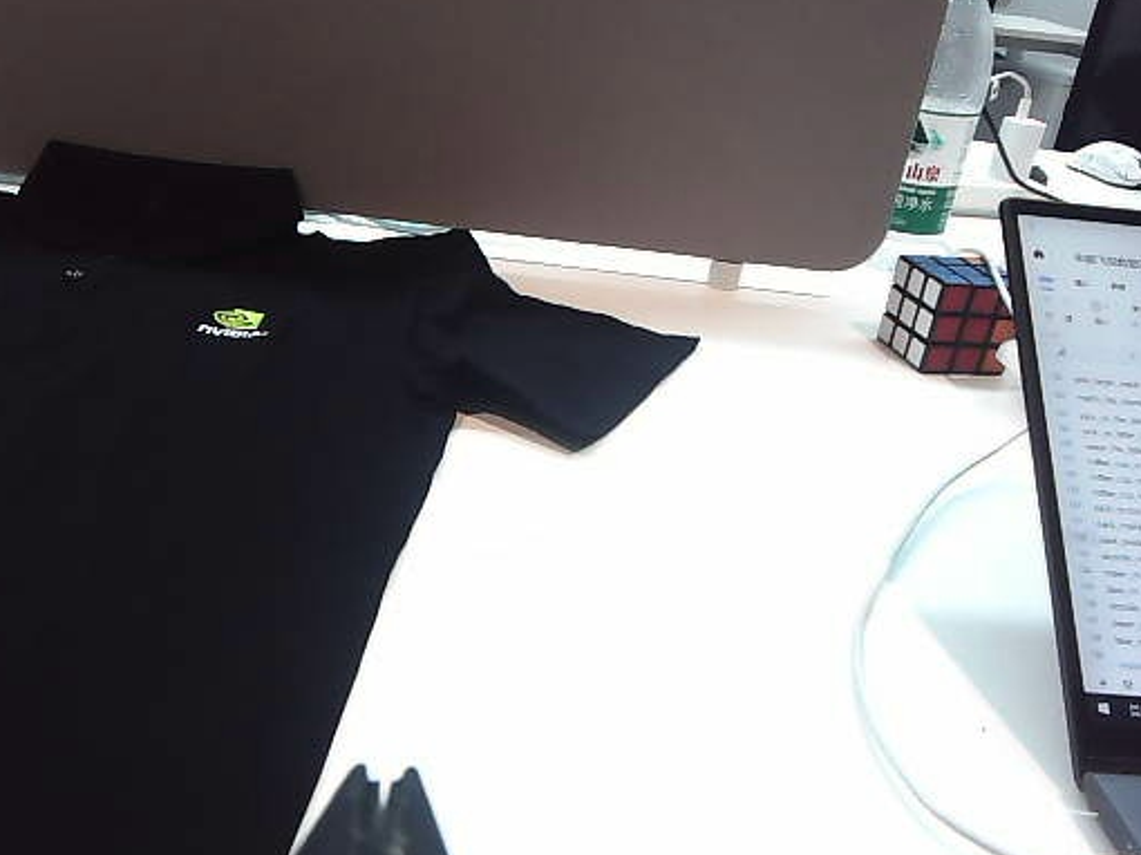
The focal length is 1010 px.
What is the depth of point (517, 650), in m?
0.364
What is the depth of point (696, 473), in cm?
49.1
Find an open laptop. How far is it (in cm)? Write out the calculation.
Position in the image: (1110, 509)
Endpoints: (1094, 209), (1094, 806)
Apparent size = 806 - 209 = 597 px
True size ≈ 21.7 cm
Depth = focal length * true size / apparent size = 1010 * 21.7 / 597 = 36.7 cm
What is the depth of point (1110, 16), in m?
2.028
